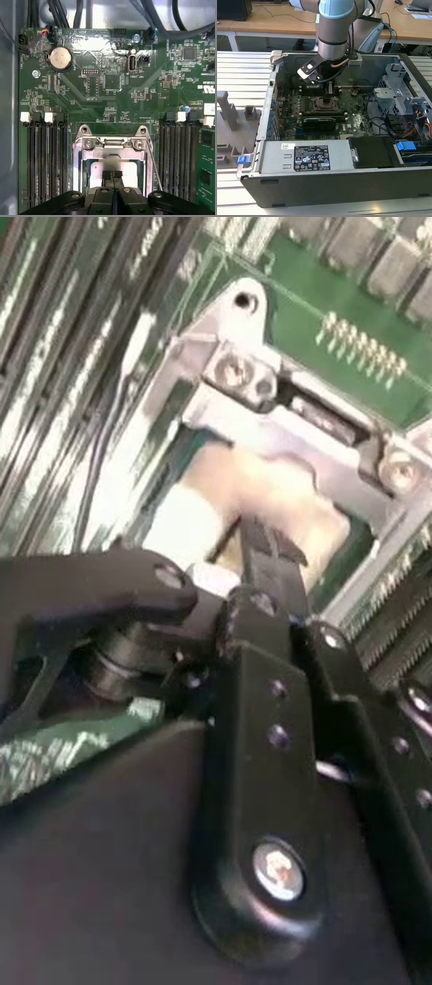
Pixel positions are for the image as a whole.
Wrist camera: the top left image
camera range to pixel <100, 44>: 168mm.
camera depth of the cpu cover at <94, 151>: 161mm.
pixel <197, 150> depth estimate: 164mm.
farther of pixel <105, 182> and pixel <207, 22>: Pixel <207, 22>.
